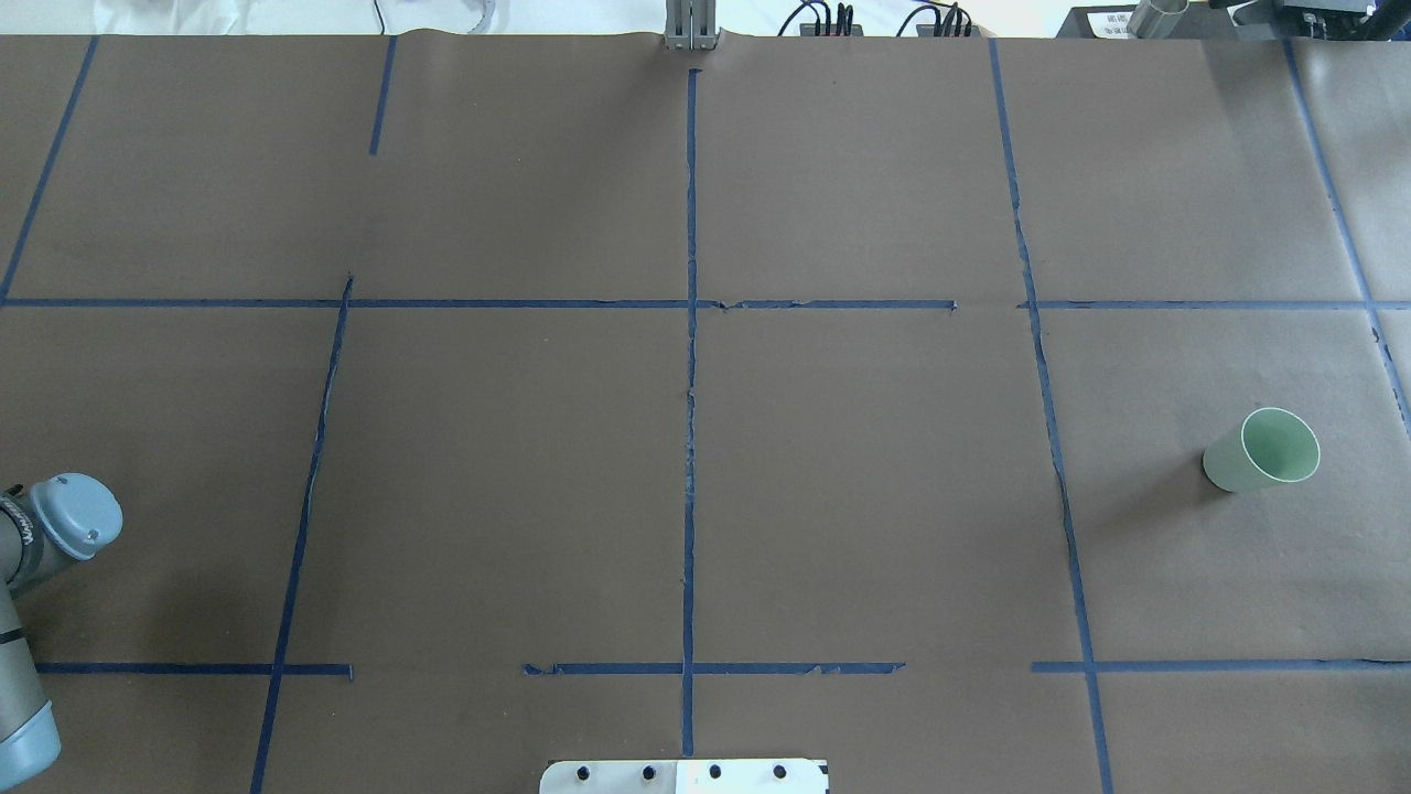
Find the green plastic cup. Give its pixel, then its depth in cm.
(1226, 465), 79.0 cm
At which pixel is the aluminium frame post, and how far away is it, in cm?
(689, 24), 98.9 cm
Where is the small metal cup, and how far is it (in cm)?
(1146, 21), 107.7 cm
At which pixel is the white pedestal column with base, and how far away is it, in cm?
(626, 775), 71.0 cm
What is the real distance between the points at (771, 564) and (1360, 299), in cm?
76.5
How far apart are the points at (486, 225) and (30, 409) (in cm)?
53.1
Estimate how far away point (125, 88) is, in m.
0.998
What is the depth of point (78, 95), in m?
0.994
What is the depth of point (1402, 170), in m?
0.977
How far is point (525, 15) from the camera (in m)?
1.200
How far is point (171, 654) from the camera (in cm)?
75.6
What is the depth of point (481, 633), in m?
0.766
